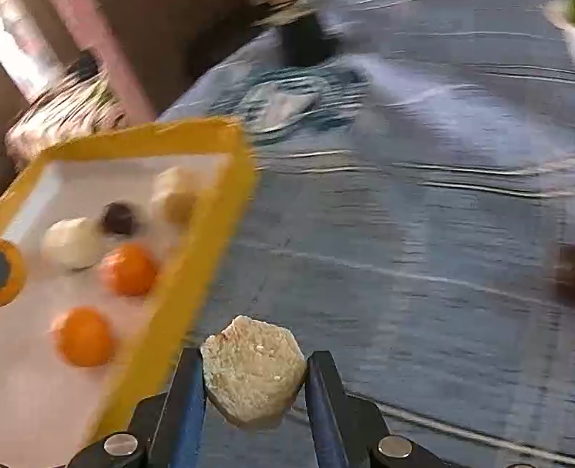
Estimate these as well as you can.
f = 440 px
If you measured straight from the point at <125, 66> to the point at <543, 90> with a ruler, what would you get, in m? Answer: The distance is about 1.260m.
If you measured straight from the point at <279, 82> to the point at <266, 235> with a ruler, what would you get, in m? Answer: The distance is about 0.201m.
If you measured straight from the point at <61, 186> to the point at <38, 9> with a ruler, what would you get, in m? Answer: The distance is about 3.170m.
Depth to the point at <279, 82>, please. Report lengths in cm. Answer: It's 40.8cm away.
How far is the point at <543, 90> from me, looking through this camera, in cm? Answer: About 28.1cm from the camera.
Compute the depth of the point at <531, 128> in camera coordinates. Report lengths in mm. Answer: 227mm or so.
